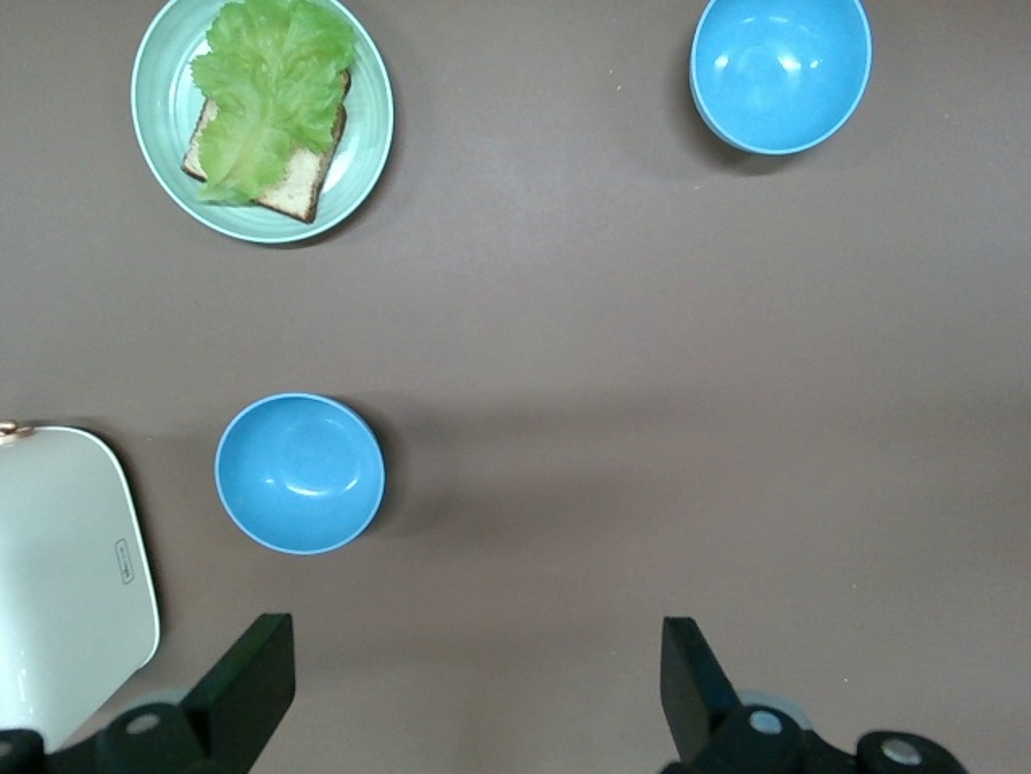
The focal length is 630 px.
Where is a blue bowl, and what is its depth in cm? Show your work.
Location: (778, 65)
Endpoints: (691, 77), (867, 77)
Size in the image = 867 - 691 = 176 px
Actual size: about 12.9 cm
Distance from the camera = focal length * actual size / size in the image = 630 * 12.9 / 176 = 46.2 cm
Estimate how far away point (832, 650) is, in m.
0.597
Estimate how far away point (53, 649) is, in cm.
42.9
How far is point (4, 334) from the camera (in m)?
0.528
